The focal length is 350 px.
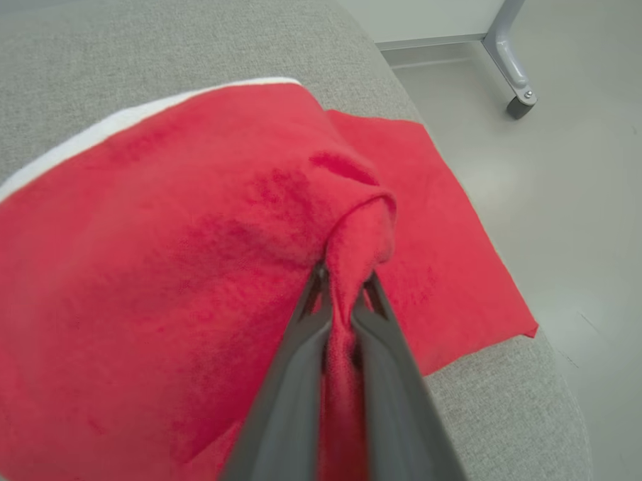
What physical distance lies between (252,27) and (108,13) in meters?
0.106

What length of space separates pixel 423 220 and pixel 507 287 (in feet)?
0.212

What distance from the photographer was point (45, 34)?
23.5cm

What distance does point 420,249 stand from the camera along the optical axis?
199mm

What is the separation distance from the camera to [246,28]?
0.885 ft

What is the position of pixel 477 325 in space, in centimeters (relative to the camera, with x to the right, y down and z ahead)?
(8.6, 4.7, 19.0)

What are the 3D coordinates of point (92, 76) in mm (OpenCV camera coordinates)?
(-151, -108, 227)

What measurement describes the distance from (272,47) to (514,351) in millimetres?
273

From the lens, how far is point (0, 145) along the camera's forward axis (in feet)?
0.649

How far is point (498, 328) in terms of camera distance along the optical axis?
0.629ft

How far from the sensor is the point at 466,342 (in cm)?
18.3

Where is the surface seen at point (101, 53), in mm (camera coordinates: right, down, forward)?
(-151, -128, 235)

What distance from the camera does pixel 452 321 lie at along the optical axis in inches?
7.35

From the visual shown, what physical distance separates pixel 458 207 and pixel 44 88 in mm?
274

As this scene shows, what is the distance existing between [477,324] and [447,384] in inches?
1.50

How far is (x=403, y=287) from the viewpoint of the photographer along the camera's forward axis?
0.185m

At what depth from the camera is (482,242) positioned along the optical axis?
215 mm

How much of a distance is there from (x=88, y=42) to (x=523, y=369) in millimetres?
361
